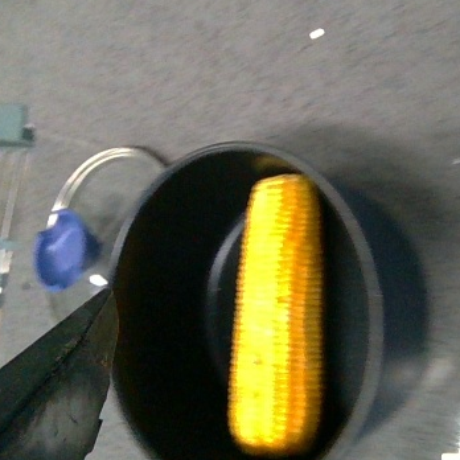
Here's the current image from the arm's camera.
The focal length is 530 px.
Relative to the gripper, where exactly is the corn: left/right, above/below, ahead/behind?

left 1.0 centimetres, down 14.2 centimetres, forward 11.3 centimetres

